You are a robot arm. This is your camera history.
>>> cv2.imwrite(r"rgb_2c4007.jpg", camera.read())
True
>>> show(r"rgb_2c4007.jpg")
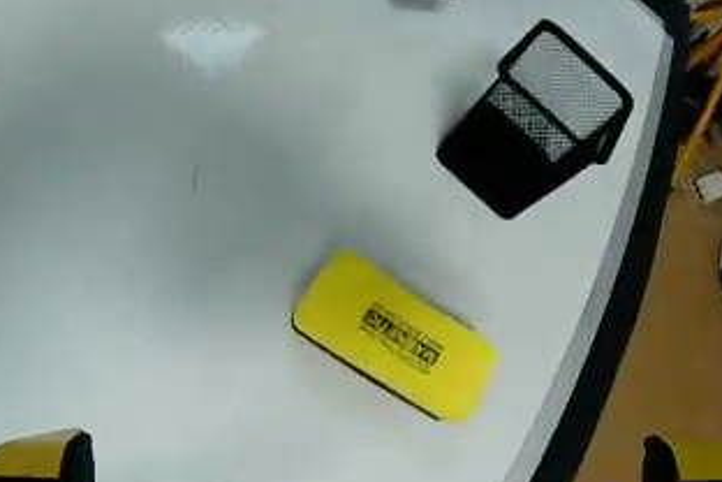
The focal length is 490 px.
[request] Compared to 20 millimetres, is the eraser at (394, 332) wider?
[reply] yes
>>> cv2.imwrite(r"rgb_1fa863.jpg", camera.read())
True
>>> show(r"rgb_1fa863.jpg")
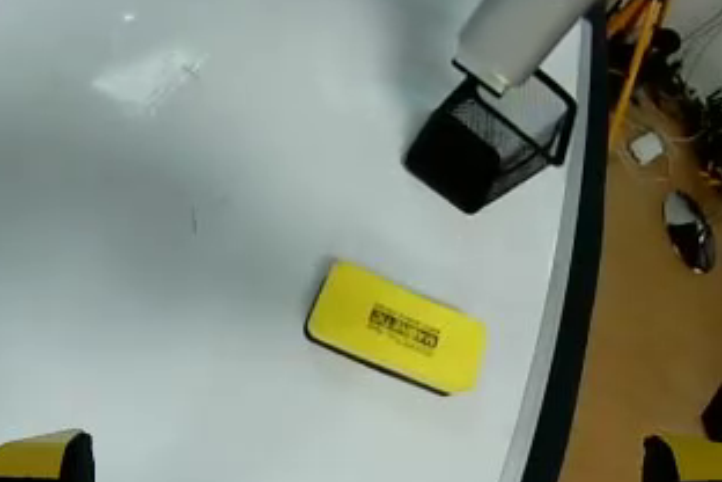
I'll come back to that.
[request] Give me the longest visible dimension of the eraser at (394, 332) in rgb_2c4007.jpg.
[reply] 111 millimetres
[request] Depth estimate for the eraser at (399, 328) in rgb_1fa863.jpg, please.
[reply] 291 millimetres
